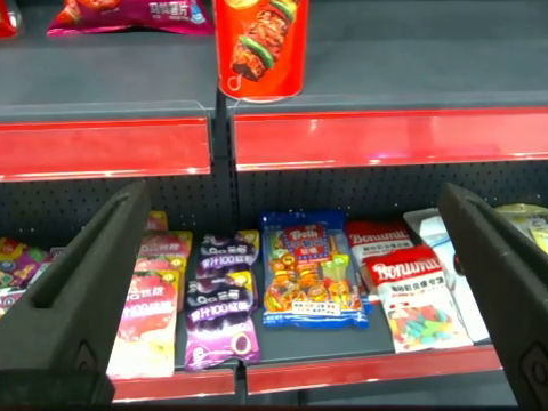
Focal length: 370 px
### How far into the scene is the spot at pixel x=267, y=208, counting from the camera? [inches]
The spot at pixel x=267, y=208 sits about 28.4 in away.

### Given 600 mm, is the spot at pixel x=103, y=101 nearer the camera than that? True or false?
True

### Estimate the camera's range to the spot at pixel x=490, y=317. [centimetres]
The camera is 9.9 cm from the spot at pixel x=490, y=317.

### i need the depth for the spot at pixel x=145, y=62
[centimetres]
33.0 cm or so.

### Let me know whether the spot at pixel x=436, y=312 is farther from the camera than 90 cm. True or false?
False

